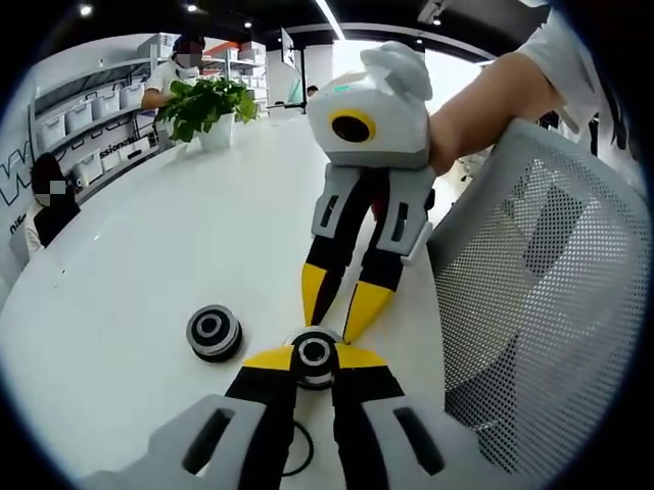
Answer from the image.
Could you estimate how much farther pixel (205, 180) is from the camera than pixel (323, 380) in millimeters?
Just about 301 mm.
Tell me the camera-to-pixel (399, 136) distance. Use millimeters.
Approximately 100 mm.
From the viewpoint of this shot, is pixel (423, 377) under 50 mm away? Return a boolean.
False
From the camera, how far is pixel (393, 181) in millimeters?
Around 133 mm.
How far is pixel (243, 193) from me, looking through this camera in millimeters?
About 339 mm.
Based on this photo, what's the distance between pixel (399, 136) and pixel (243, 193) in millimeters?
About 298 mm apart.
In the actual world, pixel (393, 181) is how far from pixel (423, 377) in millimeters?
Roughly 137 mm.
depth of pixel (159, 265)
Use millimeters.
It's roughly 205 mm from the lens.
